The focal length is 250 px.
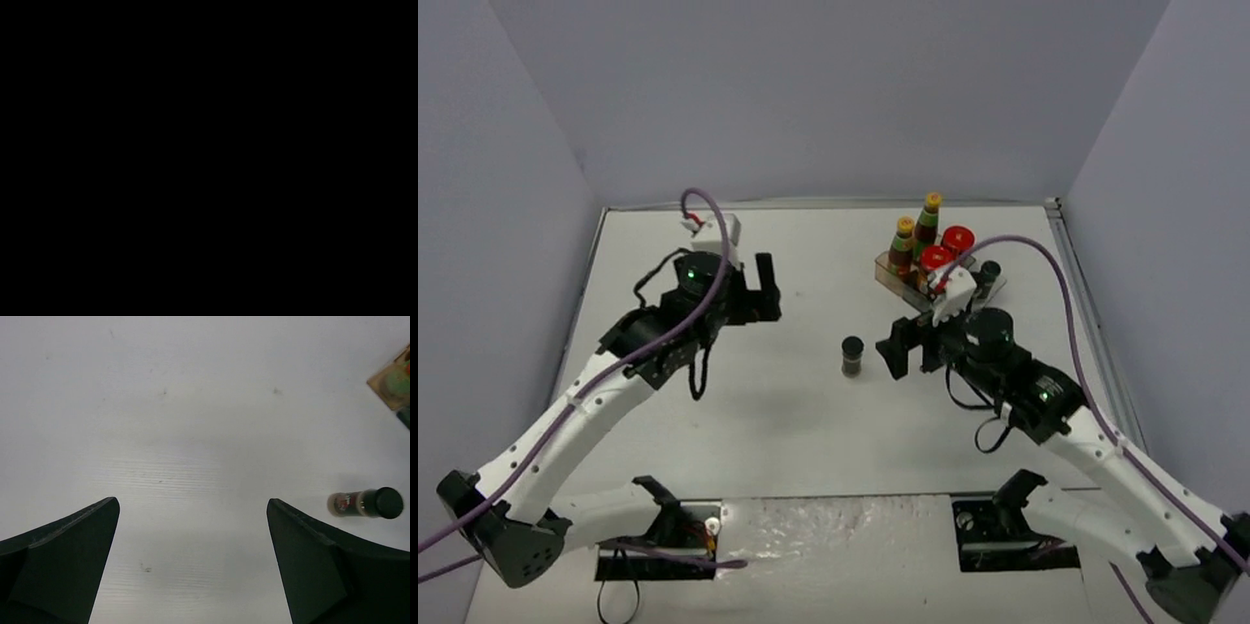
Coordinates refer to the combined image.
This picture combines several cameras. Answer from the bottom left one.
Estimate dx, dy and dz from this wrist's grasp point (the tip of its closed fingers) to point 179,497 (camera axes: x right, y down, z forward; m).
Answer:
(-0.029, 0.020, 0.238)

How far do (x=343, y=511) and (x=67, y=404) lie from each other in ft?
1.51

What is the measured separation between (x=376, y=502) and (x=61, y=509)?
0.43 meters

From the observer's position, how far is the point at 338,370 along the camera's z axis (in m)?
0.46

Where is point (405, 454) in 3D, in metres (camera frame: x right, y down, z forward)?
(0.367, -0.034, 0.446)

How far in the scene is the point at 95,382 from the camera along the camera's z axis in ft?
1.31

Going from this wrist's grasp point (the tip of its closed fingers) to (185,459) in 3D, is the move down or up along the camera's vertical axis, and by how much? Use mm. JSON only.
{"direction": "up", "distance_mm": 40}

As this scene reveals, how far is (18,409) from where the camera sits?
0.38m

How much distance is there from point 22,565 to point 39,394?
1.331ft

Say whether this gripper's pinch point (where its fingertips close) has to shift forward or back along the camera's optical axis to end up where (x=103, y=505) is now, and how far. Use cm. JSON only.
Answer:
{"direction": "back", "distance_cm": 2.2}

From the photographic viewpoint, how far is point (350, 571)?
0.221 ft

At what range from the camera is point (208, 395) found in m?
0.42

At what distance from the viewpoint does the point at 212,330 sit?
44.0cm

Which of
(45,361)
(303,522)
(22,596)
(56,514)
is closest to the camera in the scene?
(22,596)

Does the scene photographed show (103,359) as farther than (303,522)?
Yes

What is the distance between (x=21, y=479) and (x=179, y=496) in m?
0.23

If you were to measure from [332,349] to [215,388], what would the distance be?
0.793 feet

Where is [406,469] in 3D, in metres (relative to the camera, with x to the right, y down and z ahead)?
(0.364, -0.008, 0.441)

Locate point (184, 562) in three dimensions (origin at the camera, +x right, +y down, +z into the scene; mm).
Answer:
(-27, 131, 373)

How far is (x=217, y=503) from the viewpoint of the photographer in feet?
1.29

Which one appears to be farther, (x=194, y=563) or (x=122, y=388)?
(x=122, y=388)

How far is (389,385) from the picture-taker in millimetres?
427

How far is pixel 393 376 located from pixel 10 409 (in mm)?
617

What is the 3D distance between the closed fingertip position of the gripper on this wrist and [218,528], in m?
0.25

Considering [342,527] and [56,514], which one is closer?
[56,514]

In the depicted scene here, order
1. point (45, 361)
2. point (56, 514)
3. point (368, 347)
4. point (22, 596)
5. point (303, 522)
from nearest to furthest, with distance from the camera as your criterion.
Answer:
point (22, 596)
point (303, 522)
point (56, 514)
point (45, 361)
point (368, 347)

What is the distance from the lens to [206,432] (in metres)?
0.41
